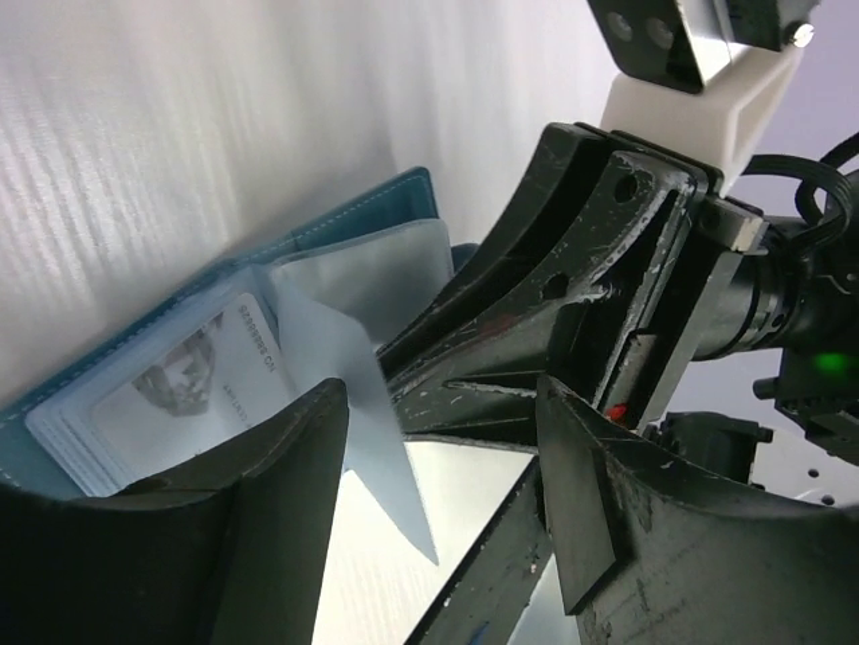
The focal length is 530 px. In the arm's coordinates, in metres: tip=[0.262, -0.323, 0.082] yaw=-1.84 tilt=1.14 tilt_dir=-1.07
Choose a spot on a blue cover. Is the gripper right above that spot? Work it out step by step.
Blue cover: pixel (404, 200)
Where the gripper would land: (400, 383)
Error right in the picture ≈ 0.049 m
Error up in the picture ≈ 0.056 m
Picture right, in the arm's axes = (cos(yaw), sin(yaw)) = (cos(-1.84), sin(-1.84)) = (-0.266, -0.964)
Picture up, in the arm's axes = (-sin(yaw), cos(yaw)) = (0.964, -0.266)
Move = error right * picture right + error up * picture up = 0.049 * (-0.266, -0.964) + 0.056 * (0.964, -0.266) = (0.041, -0.062) m
Goal = tip + move = (0.262, -0.323) + (0.041, -0.062) = (0.303, -0.385) m
Length of the move = sqrt(0.041^2 + (-0.062)^2) = 0.074 m
Lined up (within 0.02 m)? 0.074 >= 0.02, so no
